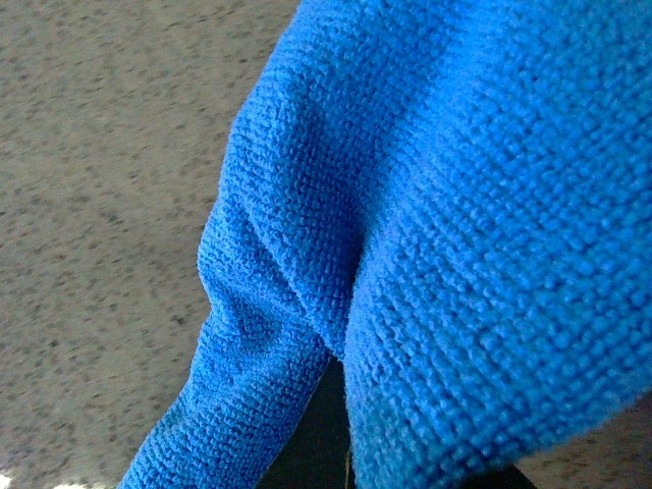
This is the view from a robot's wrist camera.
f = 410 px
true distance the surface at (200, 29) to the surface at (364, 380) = 16.0 cm
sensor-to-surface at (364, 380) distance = 6.3 cm
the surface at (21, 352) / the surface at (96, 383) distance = 3.3 cm
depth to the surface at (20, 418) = 15.2 cm
